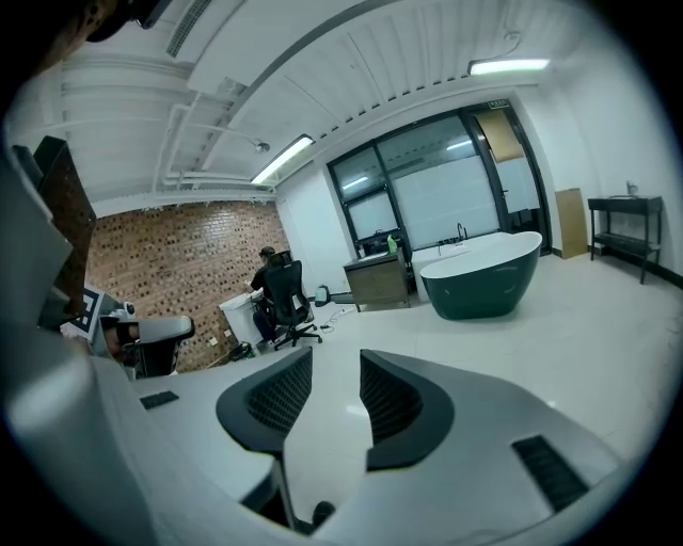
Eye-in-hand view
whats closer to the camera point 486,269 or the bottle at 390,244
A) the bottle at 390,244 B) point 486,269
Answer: B
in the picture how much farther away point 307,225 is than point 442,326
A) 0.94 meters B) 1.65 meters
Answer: B
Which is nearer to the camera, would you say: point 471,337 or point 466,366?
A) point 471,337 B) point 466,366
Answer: B
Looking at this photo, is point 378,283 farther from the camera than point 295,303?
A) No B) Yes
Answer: B
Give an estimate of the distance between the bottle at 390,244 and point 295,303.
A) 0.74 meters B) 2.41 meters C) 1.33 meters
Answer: C
